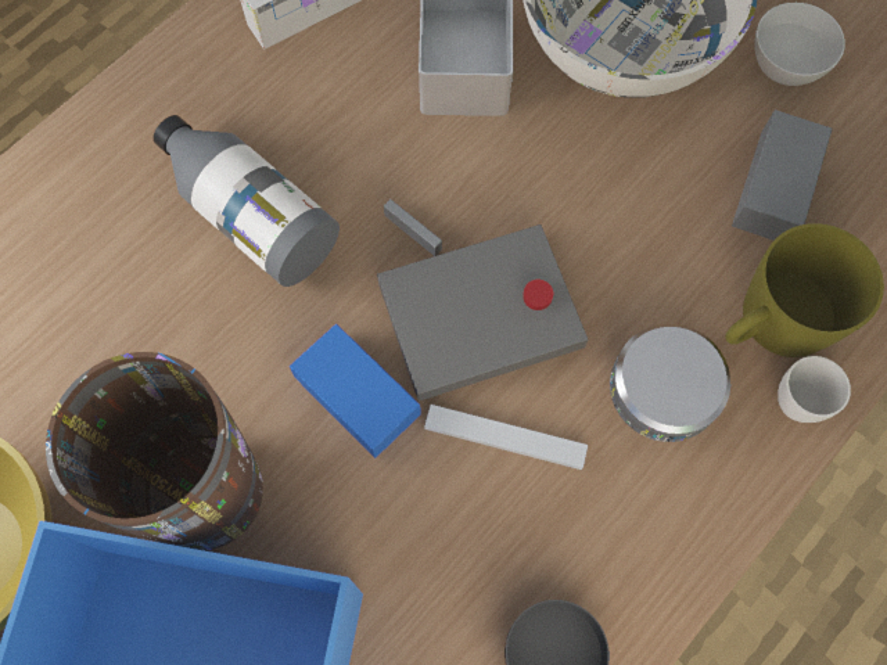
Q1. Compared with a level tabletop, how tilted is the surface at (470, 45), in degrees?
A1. around 0°

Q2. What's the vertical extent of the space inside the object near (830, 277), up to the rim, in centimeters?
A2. around 7 cm

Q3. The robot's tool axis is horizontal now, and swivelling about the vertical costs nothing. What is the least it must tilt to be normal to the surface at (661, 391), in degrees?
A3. around 90°

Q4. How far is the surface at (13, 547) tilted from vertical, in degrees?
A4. around 90°

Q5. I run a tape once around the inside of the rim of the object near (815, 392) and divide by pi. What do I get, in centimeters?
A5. around 4 cm

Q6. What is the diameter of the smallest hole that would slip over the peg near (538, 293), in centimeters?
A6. around 2 cm

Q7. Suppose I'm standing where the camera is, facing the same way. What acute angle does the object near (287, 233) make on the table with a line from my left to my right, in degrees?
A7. around 42°

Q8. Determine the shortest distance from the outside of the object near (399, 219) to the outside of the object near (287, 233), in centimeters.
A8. around 4 cm

